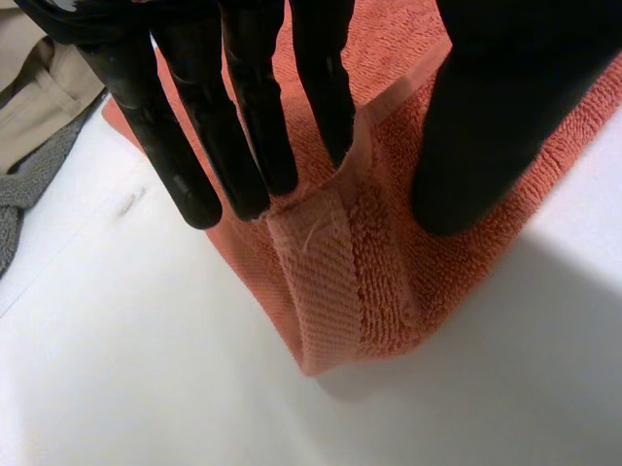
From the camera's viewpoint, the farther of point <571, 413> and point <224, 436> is point <224, 436>.
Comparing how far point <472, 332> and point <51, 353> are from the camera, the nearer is point <472, 332>.
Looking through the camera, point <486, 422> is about 139 mm away.
